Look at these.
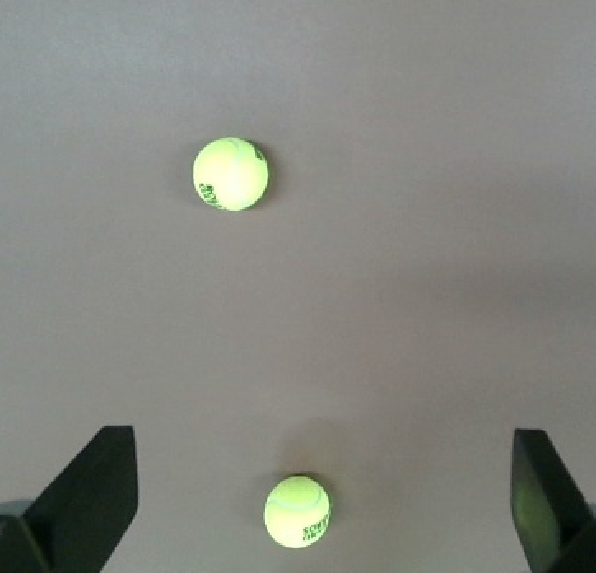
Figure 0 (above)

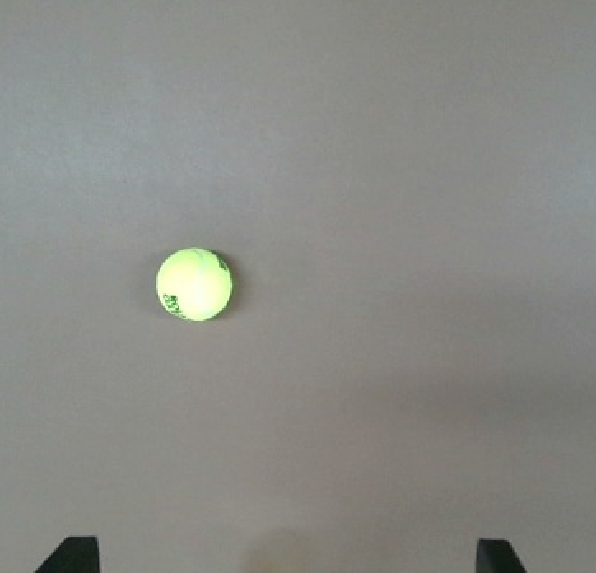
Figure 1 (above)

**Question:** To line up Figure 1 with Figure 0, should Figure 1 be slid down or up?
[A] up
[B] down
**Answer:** [A]

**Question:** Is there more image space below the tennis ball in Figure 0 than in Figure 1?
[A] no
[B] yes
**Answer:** [B]

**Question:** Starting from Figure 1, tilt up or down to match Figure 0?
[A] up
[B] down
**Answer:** [B]

